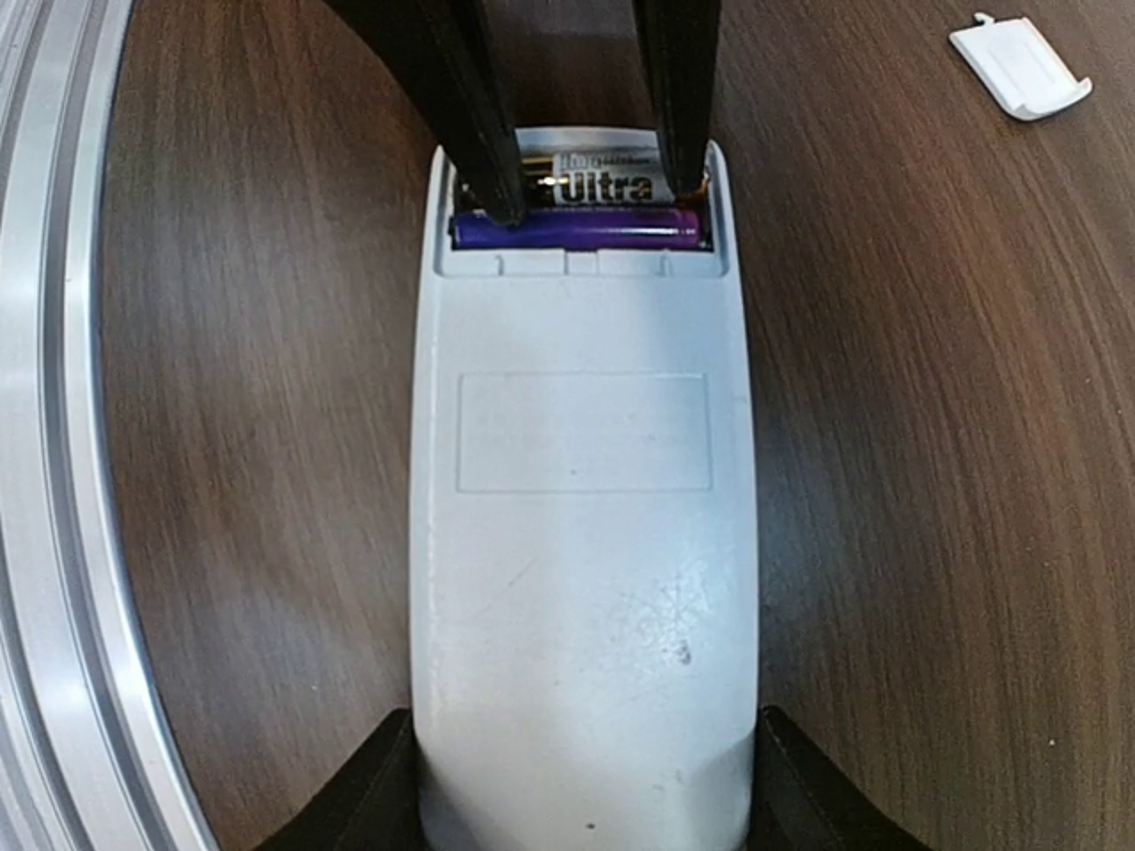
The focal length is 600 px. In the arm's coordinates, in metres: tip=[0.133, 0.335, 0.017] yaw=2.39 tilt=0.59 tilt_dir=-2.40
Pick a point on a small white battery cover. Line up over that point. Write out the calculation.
Small white battery cover: at (1015, 61)
Going straight down, the gripper lands at: (584, 728)
Error right in the picture ≈ 0.137 m
Error up in the picture ≈ 0.167 m
Picture right, in the arm's axes = (cos(yaw), sin(yaw)) = (cos(2.39), sin(2.39)) = (-0.731, 0.683)
Picture up, in the arm's axes = (-sin(yaw), cos(yaw)) = (-0.683, -0.731)
Move = error right × picture right + error up × picture up = 0.137 × (-0.731, 0.683) + 0.167 × (-0.683, -0.731) = (-0.214, -0.029) m
New position = tip + move = (0.133, 0.335) + (-0.214, -0.029) = (-0.081, 0.306) m
Distance to move = √((-0.214)² + (-0.029)²) = 0.216 m
Lined up before the move (within 0.02 m)? 0.216 ≥ 0.02, so no
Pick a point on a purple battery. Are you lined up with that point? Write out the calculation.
Purple battery: at (573, 229)
Going straight down, the gripper lands at: (584, 728)
Error right in the picture ≈ -0.001 m
Error up in the picture ≈ 0.086 m
Picture right, in the arm's axes = (cos(yaw), sin(yaw)) = (cos(2.39), sin(2.39)) = (-0.731, 0.683)
Picture up, in the arm's axes = (-sin(yaw), cos(yaw)) = (-0.683, -0.731)
Move = error right × picture right + error up × picture up = -0.001 × (-0.731, 0.683) + 0.086 × (-0.683, -0.731) = (-0.058, -0.064) m
New position = tip + move = (0.133, 0.335) + (-0.058, -0.064) = (0.075, 0.271) m
Distance to move = √((-0.058)² + (-0.064)²) = 0.086 m
Lined up (within 0.02 m)? 0.086 ≥ 0.02, so no
